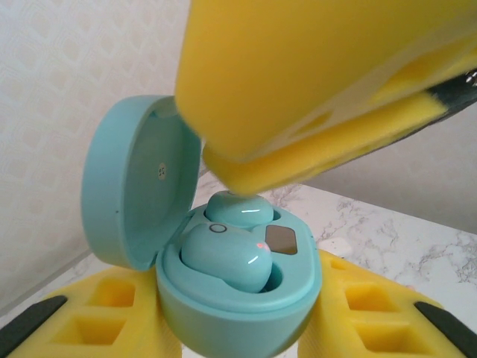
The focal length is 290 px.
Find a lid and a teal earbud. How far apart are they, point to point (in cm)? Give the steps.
Lid: at (138, 190), depth ≈ 7.4 cm
Teal earbud: at (226, 253), depth ≈ 6.1 cm
Gap in the image plane ≈ 2.6 cm
Depth gap = 7.4 - 6.1 = 1.3 cm
Straight-line distance = √(gap in the image plane² + depth gap²) = √(2.6² + 1.3²) = 2.9 cm
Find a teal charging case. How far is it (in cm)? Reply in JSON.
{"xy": [141, 174], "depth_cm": 7.6}
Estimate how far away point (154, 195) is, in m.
0.085
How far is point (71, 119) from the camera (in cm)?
46.2
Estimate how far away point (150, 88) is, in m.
0.580
